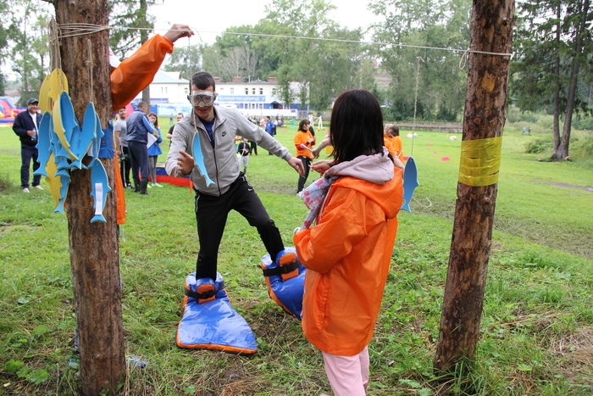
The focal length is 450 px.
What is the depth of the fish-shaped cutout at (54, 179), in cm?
233.0
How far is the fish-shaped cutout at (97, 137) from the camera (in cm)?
232.6
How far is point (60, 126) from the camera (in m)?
2.219
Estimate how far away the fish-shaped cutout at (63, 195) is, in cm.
232.8
